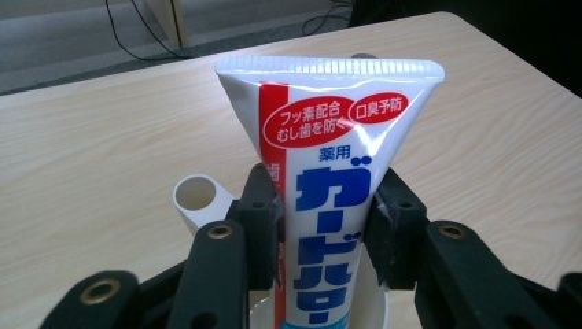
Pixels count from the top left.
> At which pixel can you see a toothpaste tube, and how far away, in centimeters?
(330, 170), 7.9 cm
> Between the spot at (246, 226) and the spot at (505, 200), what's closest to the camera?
the spot at (246, 226)
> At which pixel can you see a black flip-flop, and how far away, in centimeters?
I don't see the black flip-flop anywhere in the frame.
